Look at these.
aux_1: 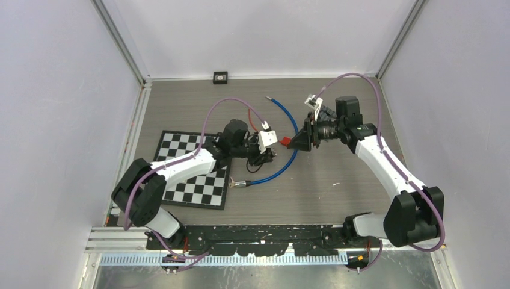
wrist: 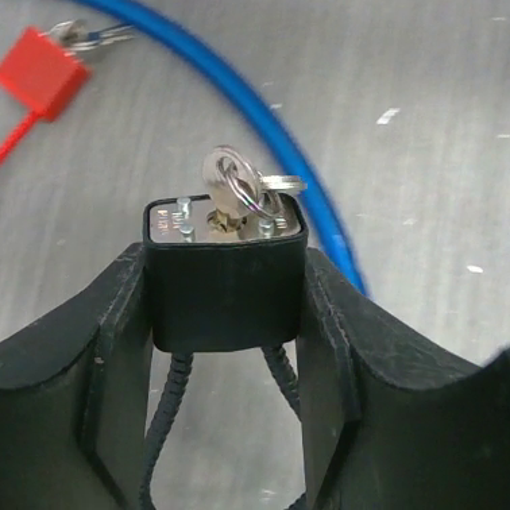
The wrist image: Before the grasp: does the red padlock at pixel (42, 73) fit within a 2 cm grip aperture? no
